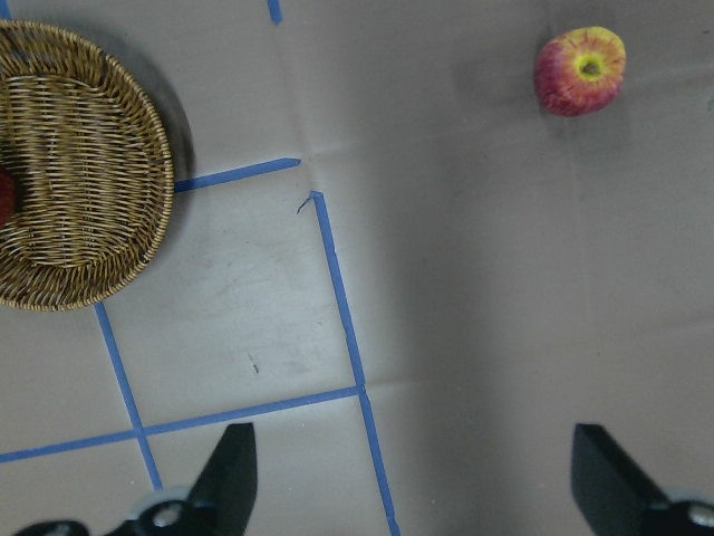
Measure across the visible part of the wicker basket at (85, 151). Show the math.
Physical size ≈ 22.4 cm
Edge pixels: (87, 41), (87, 305)
Apparent size = 305 - 41 = 264 px
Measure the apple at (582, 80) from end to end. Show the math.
Physical size ≈ 6.4 cm
Edge pixels: (570, 31), (590, 112)
Apparent size = √((590 - 570)² + (112 - 31)²) = 83 px
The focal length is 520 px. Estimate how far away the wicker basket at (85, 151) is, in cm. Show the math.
Distance from the camera = focal length · physical size / apparent size = 520 · 22.4 / 264 = 44.1 cm
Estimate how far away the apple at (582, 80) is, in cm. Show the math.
Distance from the camera = focal length · physical size / apparent size = 520 · 6.4 / 83 = 40.1 cm
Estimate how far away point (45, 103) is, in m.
0.467
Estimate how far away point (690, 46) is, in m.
0.460
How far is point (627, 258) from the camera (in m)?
0.495
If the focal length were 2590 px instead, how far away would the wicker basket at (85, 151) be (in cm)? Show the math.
Distance from the camera = focal length · physical size / apparent size = 2590 · 22.4 / 264 = 219.8 cm
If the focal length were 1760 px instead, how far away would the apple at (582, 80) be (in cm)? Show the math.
Distance from the camera = focal length · physical size / apparent size = 1760 · 6.4 / 83 = 135.7 cm
